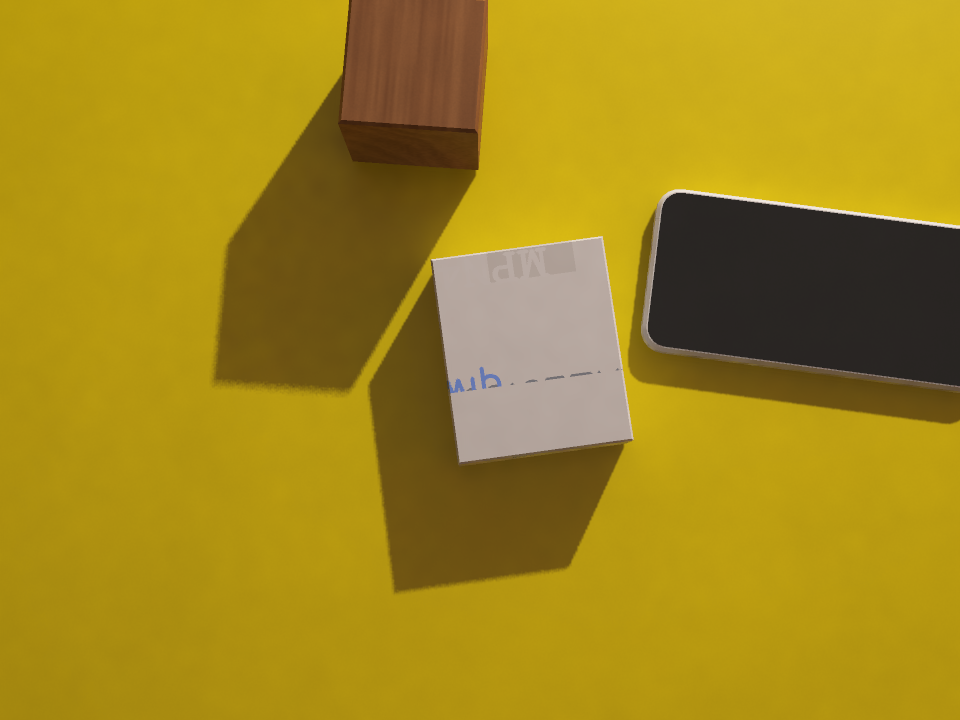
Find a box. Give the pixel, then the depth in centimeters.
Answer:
[531, 351], 48.2 centimeters

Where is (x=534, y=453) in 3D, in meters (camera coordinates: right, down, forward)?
(0.022, 0.037, 0.478)

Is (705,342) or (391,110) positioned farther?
(705,342)

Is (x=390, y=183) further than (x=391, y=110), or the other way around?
(x=390, y=183)

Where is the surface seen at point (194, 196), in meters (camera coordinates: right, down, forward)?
(-0.124, -0.071, 0.519)

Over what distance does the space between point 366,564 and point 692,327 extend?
0.169 metres

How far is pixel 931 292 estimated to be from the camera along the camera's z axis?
0.504 m

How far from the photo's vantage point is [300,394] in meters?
0.509

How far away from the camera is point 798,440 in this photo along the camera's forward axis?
0.506 metres

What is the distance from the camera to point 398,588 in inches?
19.65

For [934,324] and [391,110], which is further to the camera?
[934,324]

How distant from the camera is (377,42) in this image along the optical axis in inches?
18.49

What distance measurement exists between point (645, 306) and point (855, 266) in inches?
3.56

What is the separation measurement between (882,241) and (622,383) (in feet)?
0.430

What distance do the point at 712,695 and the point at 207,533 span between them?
22.1 centimetres

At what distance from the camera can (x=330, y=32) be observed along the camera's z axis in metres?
0.527

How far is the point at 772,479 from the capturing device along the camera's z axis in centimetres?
50.4

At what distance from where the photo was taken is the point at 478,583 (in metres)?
0.499
